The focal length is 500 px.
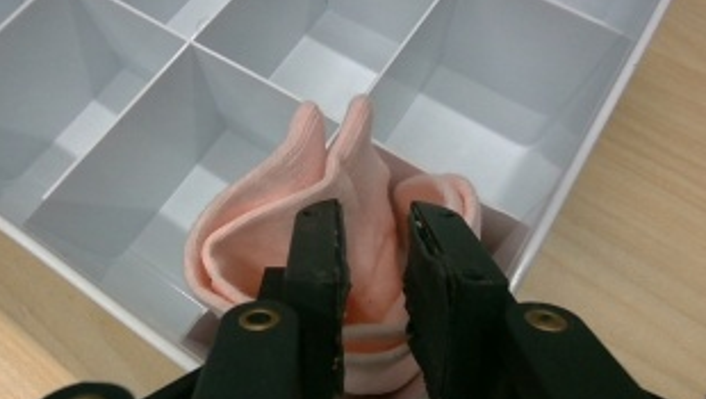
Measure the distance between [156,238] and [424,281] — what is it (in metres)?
0.145

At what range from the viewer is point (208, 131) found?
0.663 feet

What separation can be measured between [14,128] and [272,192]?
0.156 meters

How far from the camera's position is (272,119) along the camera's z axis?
0.588 feet

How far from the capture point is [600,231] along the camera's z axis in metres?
0.201

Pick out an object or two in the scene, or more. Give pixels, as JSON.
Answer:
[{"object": "rolled pink cloth", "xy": [265, 242]}]

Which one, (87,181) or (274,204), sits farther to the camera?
(87,181)

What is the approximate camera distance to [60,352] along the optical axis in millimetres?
179

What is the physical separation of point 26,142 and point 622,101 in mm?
258

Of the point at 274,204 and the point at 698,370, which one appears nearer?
the point at 274,204

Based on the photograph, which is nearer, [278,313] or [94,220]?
[278,313]

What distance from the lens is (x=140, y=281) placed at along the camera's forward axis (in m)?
0.189

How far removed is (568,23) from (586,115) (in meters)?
0.035

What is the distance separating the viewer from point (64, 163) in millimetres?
209

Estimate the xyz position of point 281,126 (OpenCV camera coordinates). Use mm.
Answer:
(-26, -26, 180)

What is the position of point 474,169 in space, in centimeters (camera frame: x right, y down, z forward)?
(5.1, -1.2, 21.0)

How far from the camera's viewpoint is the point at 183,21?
0.783 ft

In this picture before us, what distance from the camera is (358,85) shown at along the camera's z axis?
226mm
